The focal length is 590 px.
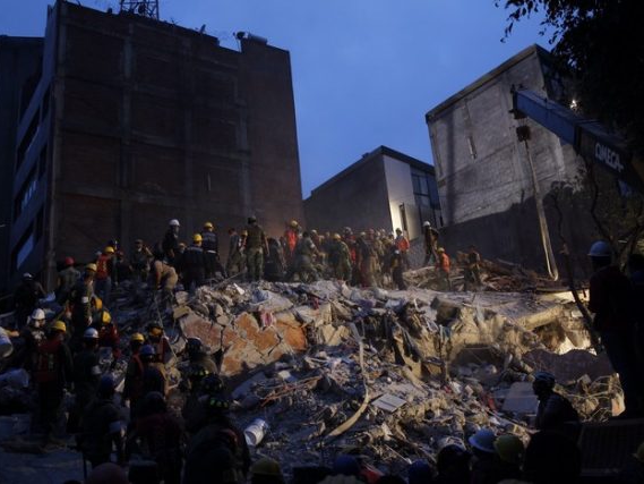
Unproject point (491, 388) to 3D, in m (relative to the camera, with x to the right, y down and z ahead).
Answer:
(3.33, 2.87, 11.51)

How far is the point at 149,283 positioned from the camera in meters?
13.7

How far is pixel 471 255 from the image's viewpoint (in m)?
18.8

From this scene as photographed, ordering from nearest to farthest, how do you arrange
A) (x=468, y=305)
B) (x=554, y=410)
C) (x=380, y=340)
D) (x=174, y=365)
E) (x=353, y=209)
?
(x=554, y=410) → (x=174, y=365) → (x=380, y=340) → (x=468, y=305) → (x=353, y=209)

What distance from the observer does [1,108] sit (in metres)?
28.5

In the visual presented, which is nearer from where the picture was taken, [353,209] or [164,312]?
[164,312]

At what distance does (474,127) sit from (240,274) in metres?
14.7

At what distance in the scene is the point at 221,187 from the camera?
83.3 feet

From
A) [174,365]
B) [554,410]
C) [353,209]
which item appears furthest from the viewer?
[353,209]

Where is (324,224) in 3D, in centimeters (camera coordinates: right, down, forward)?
(13, -100, 3463)

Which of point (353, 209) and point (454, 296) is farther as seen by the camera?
point (353, 209)

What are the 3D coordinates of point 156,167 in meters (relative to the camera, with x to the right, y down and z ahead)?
(-6.84, -3.09, 24.20)

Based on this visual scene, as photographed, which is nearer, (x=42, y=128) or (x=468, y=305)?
(x=468, y=305)

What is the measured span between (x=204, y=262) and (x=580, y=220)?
549 inches

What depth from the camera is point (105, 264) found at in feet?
42.8

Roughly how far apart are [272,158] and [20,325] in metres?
16.7

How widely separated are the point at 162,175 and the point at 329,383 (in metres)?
16.8

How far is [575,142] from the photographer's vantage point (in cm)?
818

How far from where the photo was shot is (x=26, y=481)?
6351 millimetres

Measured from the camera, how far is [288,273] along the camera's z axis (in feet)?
51.4

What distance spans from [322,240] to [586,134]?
11341 millimetres

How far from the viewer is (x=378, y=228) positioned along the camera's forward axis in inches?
1183

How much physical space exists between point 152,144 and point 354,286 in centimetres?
1236
